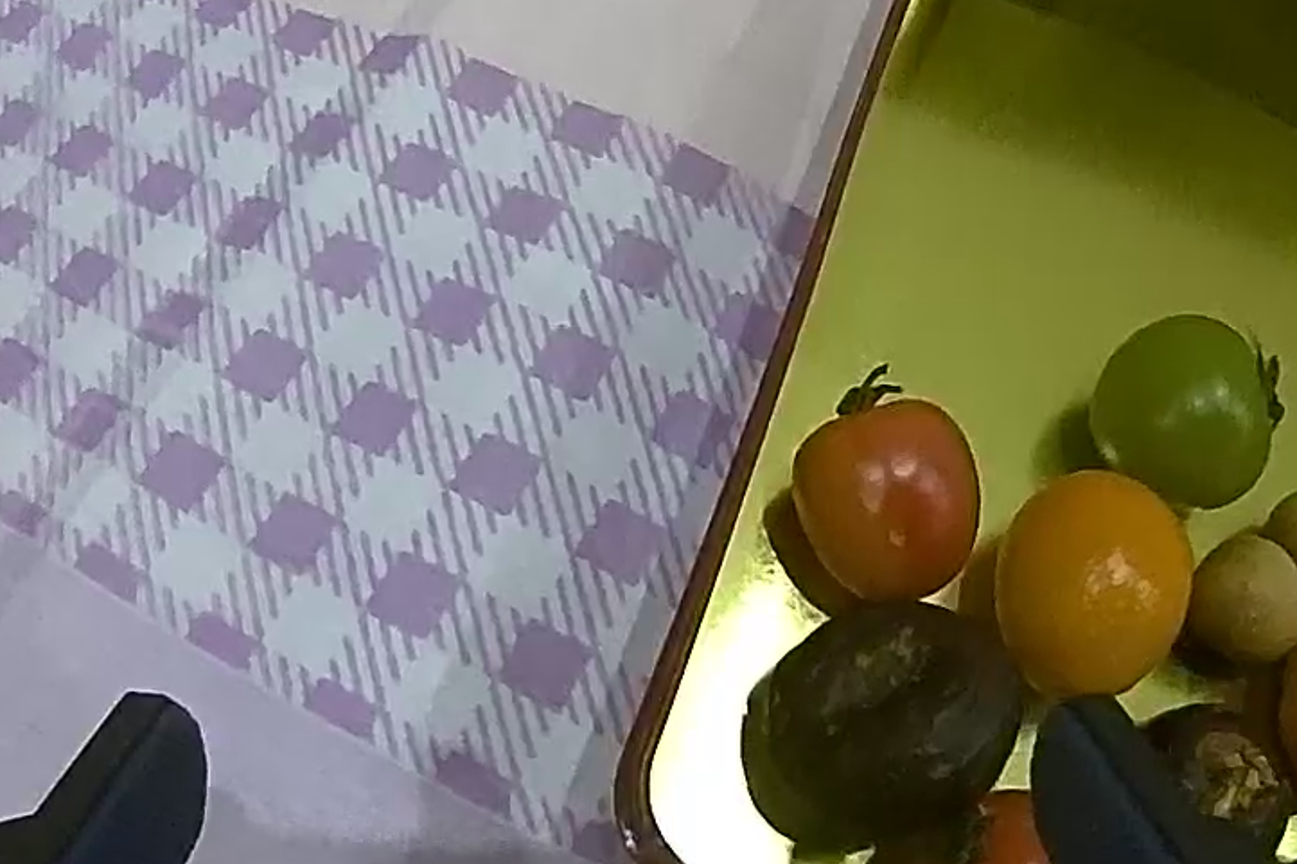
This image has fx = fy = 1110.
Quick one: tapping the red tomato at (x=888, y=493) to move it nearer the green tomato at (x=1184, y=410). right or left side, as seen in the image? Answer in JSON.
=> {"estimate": "left"}
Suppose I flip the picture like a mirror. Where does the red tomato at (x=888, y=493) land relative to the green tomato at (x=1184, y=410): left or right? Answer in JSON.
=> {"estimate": "right"}
